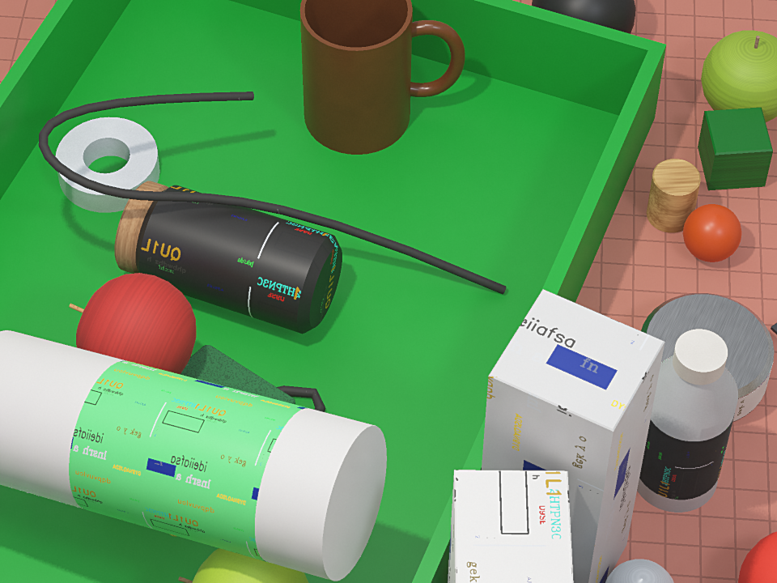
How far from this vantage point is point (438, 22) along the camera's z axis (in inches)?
56.42

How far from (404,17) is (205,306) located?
23.8 centimetres

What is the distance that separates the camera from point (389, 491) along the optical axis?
4.325 ft

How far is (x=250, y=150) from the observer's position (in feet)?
4.865

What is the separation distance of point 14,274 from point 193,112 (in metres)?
0.180

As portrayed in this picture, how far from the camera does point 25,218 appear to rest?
1.446 metres

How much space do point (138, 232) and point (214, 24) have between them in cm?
24.4

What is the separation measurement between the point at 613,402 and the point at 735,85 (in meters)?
0.424

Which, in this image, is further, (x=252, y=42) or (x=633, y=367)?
(x=252, y=42)

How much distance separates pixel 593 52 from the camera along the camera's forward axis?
1.465 metres

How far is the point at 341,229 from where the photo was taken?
138.5 centimetres

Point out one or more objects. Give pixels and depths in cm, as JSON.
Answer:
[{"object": "cylinder", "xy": [672, 194], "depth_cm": 141.2}, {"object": "cube", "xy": [735, 148], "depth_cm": 143.8}]

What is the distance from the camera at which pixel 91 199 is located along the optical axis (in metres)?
1.439

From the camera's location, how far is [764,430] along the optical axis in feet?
4.431

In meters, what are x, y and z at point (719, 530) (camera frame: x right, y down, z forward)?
(0.202, 0.146, 1.306)

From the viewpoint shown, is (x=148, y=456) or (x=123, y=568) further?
(x=123, y=568)

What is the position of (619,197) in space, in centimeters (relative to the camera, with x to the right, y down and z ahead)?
(15.7, -6.4, 145.8)

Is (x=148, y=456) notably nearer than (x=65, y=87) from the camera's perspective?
Yes
